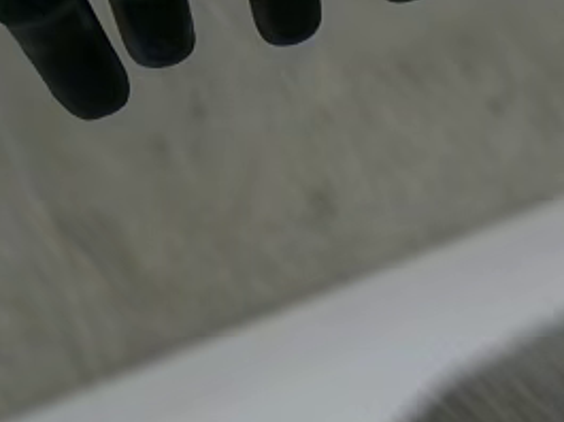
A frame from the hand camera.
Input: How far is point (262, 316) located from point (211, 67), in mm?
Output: Close to 197 millimeters.
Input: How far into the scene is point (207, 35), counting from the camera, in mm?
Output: Somewhere near 669 millimeters.
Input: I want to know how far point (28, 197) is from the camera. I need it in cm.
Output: The depth is 61.8 centimeters.
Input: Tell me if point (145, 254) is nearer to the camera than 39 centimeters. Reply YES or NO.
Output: NO
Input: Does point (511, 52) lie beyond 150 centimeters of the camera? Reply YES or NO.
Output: NO
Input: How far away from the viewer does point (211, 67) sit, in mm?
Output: 670 millimeters or so.
